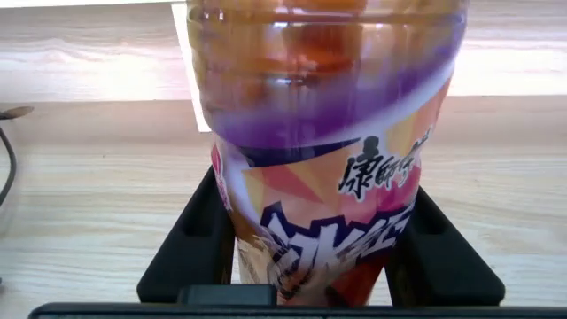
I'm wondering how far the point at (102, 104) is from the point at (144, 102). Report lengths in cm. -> approx 7.4 cm
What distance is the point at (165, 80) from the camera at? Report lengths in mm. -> Looks like 463 mm.
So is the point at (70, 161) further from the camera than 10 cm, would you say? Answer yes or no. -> Yes
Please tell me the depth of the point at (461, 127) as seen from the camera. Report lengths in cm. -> It's roughly 35.4 cm from the lens.
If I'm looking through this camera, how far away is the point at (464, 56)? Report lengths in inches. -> About 15.0 in.
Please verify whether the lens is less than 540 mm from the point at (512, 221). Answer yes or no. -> Yes
